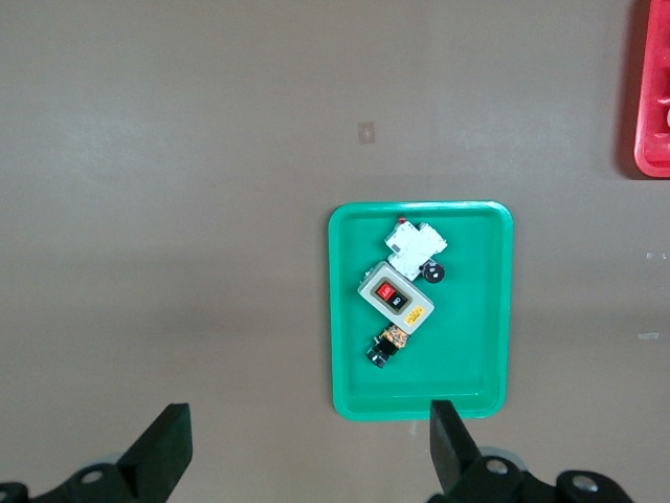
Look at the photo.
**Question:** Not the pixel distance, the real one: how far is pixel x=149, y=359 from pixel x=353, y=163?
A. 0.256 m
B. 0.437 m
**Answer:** B

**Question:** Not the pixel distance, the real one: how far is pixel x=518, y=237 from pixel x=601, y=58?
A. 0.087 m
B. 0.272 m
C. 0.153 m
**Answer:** B

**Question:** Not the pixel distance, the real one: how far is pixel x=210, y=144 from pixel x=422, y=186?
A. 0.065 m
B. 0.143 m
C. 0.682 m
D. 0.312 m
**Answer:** D

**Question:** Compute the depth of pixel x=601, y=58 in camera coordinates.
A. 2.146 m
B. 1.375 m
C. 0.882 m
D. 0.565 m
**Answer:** D

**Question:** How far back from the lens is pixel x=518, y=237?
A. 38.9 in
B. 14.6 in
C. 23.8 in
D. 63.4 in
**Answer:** C

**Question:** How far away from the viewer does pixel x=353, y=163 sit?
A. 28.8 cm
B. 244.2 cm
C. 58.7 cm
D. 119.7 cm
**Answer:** C

